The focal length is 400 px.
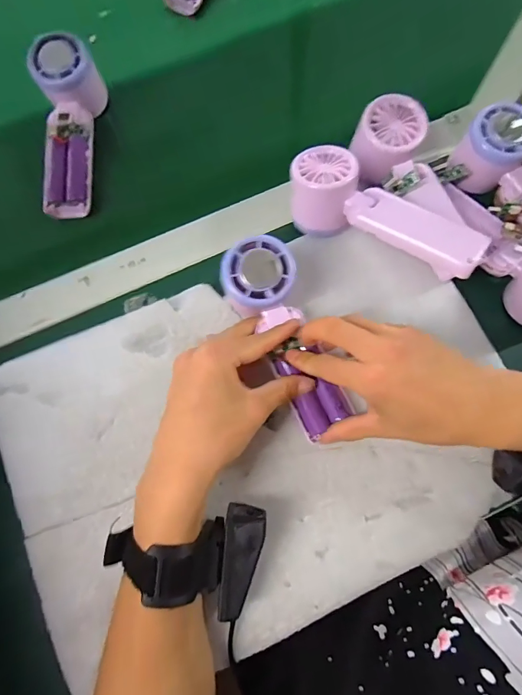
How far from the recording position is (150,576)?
235 millimetres

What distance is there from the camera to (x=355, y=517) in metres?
0.308

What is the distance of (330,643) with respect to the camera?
27.8 centimetres

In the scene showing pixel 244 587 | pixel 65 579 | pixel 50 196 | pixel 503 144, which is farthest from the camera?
pixel 50 196

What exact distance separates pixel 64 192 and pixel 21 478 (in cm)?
26.0

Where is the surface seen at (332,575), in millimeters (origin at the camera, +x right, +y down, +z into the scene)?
(54, 172, 301)

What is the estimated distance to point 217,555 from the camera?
0.862ft

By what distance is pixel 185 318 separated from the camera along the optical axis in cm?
34.7

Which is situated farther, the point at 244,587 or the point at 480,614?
the point at 244,587

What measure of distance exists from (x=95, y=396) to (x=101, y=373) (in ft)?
0.065

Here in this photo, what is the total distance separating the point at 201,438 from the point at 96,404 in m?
0.126

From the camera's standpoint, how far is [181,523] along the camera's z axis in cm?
24.5

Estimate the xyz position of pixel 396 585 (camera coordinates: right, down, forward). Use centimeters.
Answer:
(10.0, 17.7, 29.6)

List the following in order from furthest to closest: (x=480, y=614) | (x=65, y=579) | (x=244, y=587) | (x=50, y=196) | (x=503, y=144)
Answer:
(x=50, y=196) → (x=503, y=144) → (x=65, y=579) → (x=244, y=587) → (x=480, y=614)

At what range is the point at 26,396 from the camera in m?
0.325

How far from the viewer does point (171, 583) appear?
241 millimetres

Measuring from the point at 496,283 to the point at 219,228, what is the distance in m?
0.256

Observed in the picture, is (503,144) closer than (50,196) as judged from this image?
Yes

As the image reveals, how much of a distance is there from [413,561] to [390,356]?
16.6cm

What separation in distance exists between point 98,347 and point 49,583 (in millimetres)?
184

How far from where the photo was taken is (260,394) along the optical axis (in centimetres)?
27.8

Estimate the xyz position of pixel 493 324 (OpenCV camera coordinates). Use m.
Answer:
(0.208, -0.020, 0.357)

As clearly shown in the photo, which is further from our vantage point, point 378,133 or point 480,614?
point 378,133
